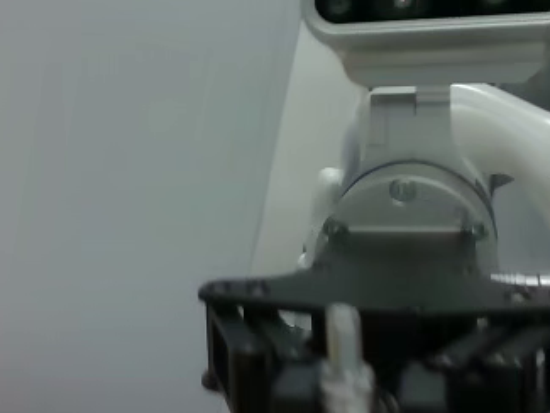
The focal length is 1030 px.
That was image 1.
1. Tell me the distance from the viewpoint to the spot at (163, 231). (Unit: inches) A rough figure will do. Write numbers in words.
Thirty-one inches
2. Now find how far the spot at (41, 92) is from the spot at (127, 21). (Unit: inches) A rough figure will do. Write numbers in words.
Three inches
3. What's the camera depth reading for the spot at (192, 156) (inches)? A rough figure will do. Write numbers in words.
Thirty-one inches
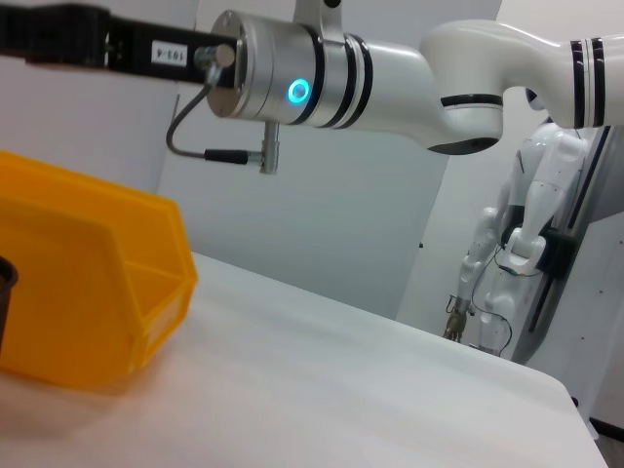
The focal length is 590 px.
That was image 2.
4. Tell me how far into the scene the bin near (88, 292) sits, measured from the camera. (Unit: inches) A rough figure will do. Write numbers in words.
Fifteen inches
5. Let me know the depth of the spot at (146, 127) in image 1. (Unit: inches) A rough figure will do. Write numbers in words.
Thirty inches
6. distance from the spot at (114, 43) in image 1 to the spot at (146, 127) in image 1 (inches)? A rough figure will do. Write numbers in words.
Three inches
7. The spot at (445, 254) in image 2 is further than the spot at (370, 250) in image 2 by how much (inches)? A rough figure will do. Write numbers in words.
Sixty-seven inches
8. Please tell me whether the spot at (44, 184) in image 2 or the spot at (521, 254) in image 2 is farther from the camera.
The spot at (521, 254) in image 2
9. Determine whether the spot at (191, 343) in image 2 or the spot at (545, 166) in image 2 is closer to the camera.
The spot at (191, 343) in image 2
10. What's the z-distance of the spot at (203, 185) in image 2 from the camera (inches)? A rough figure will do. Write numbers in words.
Thirty-four inches
